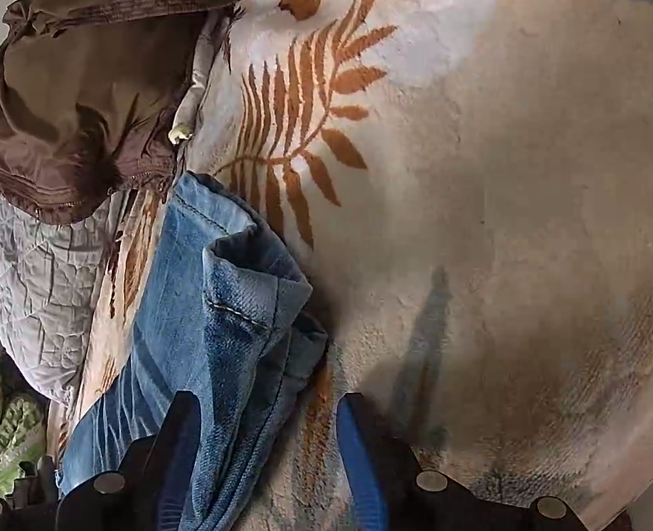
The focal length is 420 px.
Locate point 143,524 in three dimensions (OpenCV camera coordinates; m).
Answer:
(-0.033, 0.049, 0.063)

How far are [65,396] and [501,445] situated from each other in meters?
0.77

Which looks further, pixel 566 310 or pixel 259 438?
pixel 259 438

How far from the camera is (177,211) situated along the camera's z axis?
21.7cm

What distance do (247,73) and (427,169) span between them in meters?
0.16

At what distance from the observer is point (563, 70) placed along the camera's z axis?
87mm

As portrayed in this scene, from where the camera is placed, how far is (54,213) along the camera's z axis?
1.401 ft

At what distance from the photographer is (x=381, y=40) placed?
139 mm

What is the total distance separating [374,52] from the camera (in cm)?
14.0

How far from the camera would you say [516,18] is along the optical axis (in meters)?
0.10

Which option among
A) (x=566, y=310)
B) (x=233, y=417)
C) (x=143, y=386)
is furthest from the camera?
(x=143, y=386)

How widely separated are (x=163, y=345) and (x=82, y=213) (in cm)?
31.8

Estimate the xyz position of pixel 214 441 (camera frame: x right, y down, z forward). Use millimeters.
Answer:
(-39, 64, 139)

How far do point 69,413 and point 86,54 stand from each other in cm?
62.5

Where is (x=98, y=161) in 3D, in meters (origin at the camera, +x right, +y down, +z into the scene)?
(-0.261, -0.126, 0.429)

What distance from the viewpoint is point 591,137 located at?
83 millimetres

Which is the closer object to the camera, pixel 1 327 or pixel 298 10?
pixel 298 10

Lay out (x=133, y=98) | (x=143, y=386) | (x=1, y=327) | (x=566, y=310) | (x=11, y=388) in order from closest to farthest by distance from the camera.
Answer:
1. (x=566, y=310)
2. (x=143, y=386)
3. (x=133, y=98)
4. (x=1, y=327)
5. (x=11, y=388)

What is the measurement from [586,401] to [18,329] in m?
0.79

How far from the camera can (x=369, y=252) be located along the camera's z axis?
0.429 ft

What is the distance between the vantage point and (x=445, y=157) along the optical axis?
113 mm

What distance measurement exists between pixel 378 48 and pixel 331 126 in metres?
0.04

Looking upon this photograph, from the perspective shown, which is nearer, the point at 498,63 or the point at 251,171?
the point at 498,63
